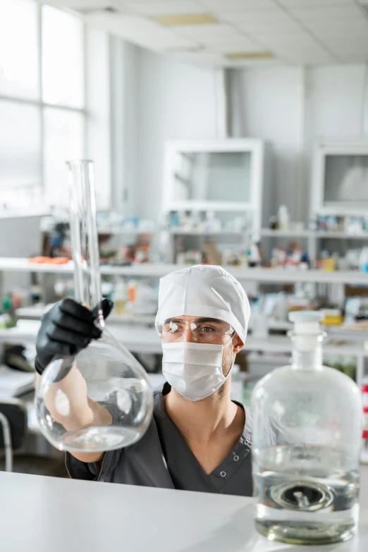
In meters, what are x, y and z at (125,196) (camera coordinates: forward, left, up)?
(8.08, 0.69, 0.95)

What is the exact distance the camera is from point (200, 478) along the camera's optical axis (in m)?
1.40

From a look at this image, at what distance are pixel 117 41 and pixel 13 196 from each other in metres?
2.60

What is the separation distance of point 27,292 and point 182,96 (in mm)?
4327

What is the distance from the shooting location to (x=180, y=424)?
1.48m

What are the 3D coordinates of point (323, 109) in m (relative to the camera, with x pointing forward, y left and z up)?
(7.65, -1.57, 1.87)

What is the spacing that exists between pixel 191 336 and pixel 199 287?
102mm

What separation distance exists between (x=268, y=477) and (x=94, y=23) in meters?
4.90

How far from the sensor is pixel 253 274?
3336 mm

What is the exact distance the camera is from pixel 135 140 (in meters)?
8.31

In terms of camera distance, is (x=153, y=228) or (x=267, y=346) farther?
(x=153, y=228)

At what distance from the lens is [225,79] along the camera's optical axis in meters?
7.74

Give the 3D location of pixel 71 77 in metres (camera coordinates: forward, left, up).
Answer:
(7.53, 1.24, 2.20)

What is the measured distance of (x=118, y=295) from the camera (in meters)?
4.39

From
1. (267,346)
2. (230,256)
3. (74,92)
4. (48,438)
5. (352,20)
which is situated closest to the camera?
(48,438)

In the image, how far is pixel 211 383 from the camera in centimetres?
138

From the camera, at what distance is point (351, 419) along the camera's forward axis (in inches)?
23.8

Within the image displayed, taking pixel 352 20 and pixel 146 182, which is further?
pixel 146 182

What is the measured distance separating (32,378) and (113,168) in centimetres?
436

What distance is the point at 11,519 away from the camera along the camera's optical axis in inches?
23.7

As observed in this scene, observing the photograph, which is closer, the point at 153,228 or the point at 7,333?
the point at 7,333

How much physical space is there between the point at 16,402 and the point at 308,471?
111 inches

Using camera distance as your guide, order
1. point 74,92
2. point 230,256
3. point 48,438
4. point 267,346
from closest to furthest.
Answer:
1. point 48,438
2. point 267,346
3. point 230,256
4. point 74,92
